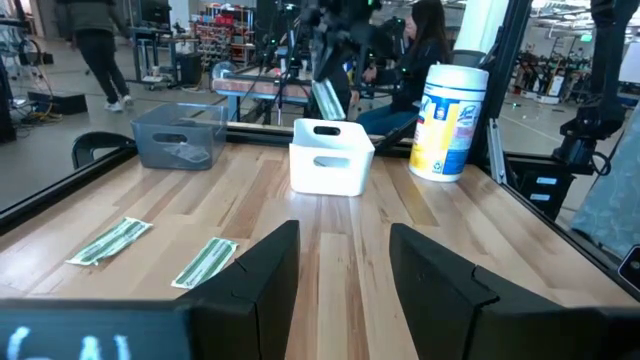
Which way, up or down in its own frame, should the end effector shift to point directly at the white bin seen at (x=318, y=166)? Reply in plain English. To aim directly at the white bin seen at (x=318, y=166), the end effector must shift, in its own frame, down.
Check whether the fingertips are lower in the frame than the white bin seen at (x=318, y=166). Yes.
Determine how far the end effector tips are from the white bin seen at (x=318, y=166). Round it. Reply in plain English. The distance separating the white bin seen at (x=318, y=166) from the fingertips is 41 centimeters.
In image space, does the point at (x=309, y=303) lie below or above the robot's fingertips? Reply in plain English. The point at (x=309, y=303) appears below the robot's fingertips in the photo.
